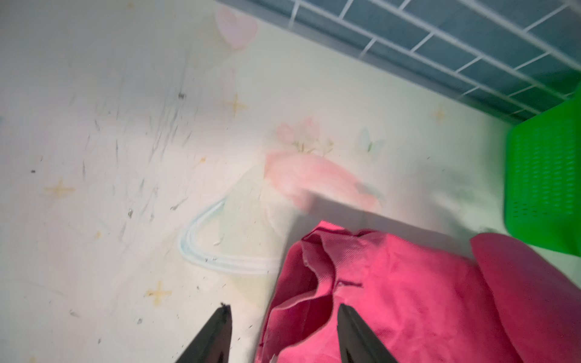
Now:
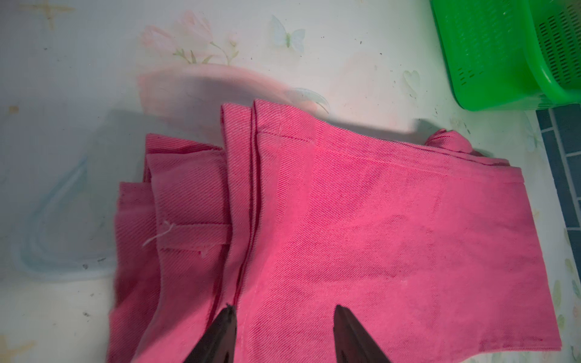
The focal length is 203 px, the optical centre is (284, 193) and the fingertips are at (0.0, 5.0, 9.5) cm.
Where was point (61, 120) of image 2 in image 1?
[221, 171]
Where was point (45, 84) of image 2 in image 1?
[220, 149]
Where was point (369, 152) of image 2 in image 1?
[418, 254]
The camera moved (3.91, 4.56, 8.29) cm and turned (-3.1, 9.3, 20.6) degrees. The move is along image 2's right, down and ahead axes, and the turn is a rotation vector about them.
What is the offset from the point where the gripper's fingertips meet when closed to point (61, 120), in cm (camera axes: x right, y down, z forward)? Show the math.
In image 1: (221, 171)
Lens distortion: small
With the camera's turn undone = (221, 171) rotated by (3.1, -9.3, -20.6) degrees = (177, 190)
Parallax in x = 177 - 61 = 116 px
Pixels from centre = 177 - 284 = -107 px
Depth = (focal length × move right - pixels from centre × move ahead) / parallax = (203 × 3.91 - (-107) × 8.29) / 116 = (793.73 - (-887.03)) / 116 = 1680.76 / 116 = 14.5 cm
Right of the camera ≈ -15.8 cm
Down from the camera ≈ -4.9 cm
From the fingertips = (right, down, depth) - fingertips = (-15.8, -4.9, 14.5) - (0.0, 5.0, 9.5) = (-15.8, -9.9, 5.0) cm
Is that point where the fingertips would close? no
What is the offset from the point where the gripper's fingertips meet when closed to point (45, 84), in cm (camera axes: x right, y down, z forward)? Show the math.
In image 1: (220, 149)
Lens distortion: small
With the camera's turn undone = (220, 149) rotated by (3.1, -9.3, -20.6) degrees = (166, 168)
Parallax in x = 166 - 45 = 121 px
Pixels from centre = 166 - 284 = -118 px
Depth = (focal length × move right - pixels from centre × move ahead) / parallax = (203 × 3.91 - (-118) × 8.29) / 121 = (793.73 - (-978.22)) / 121 = 1771.95 / 121 = 14.6 cm
Right of the camera ≈ -17.1 cm
Down from the camera ≈ -7.4 cm
From the fingertips = (right, down, depth) - fingertips = (-17.1, -7.4, 14.6) - (0.0, 5.0, 9.5) = (-17.1, -12.4, 5.1) cm
Is that point where the fingertips would close? no
